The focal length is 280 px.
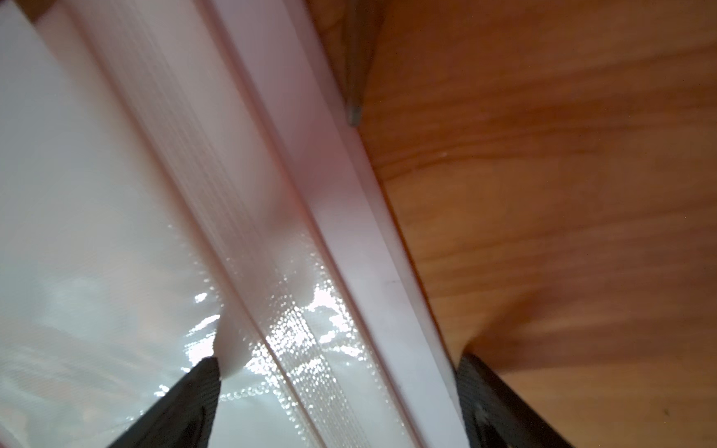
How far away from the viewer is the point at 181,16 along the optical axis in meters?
0.07

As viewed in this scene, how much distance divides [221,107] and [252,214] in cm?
3.1

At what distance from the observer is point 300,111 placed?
7.4 cm

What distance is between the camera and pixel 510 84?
0.224 ft

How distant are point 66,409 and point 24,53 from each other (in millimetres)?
153

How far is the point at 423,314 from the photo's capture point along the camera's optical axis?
0.10 metres

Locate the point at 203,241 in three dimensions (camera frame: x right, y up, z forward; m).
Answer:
(-0.054, -0.006, 0.093)

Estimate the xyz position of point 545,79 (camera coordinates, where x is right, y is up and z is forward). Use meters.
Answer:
(0.043, 0.032, 0.067)

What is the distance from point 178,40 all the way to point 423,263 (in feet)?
0.29

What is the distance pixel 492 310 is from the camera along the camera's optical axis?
0.09 metres

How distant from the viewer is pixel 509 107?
0.07m

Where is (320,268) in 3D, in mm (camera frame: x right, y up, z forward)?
(-13, -14, 92)

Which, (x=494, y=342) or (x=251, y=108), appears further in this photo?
(x=494, y=342)

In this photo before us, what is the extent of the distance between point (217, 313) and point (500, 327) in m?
0.10

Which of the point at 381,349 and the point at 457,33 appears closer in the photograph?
the point at 457,33

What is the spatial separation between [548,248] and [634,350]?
0.140 ft

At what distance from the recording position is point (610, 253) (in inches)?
3.19

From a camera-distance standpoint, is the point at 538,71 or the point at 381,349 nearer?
the point at 538,71

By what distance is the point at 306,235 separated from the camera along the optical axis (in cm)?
8.8

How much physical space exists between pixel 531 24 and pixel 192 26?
81mm

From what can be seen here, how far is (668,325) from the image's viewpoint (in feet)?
0.28
